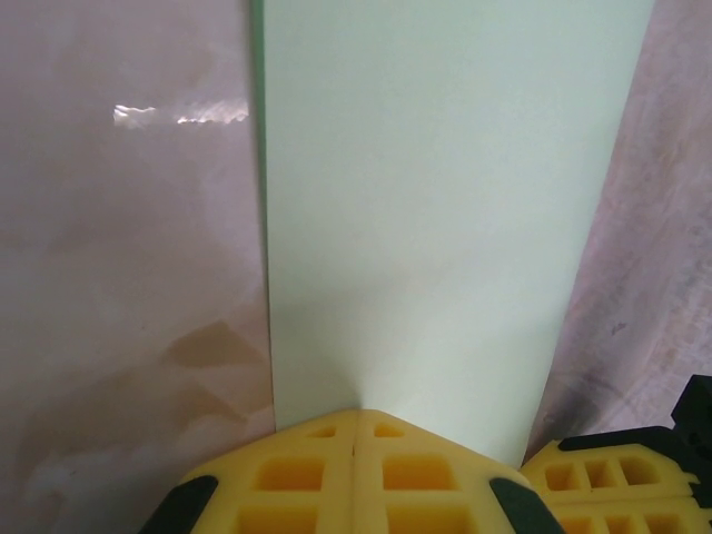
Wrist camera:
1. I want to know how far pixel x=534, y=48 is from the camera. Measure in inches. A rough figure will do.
3 inches.
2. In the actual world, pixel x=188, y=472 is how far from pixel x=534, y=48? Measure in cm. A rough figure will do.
9 centimeters.
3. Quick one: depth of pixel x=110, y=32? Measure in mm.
39 millimeters.
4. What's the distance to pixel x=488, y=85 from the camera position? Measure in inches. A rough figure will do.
3 inches.
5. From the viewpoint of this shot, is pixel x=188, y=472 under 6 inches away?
Yes.
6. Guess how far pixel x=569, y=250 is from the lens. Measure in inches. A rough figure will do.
4 inches.
